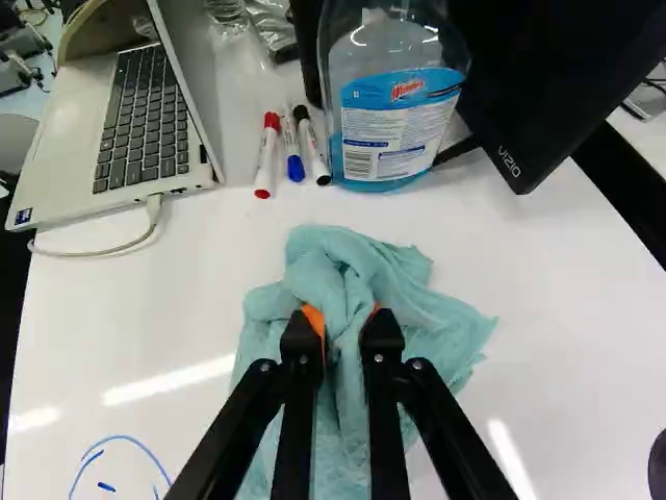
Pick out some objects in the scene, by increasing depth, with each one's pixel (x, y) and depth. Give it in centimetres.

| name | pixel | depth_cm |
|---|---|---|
| blue Windex bottle | [392, 72] | 16.1 |
| black Vizio monitor | [544, 75] | 16.5 |
| white charging cable | [153, 205] | 25.4 |
| whiteboard marker | [264, 175] | 26.3 |
| whiteboard marker | [296, 170] | 27.0 |
| whiteboard marker | [307, 138] | 28.7 |
| silver laptop | [116, 130] | 29.8 |
| clear plastic bag | [271, 19] | 38.1 |

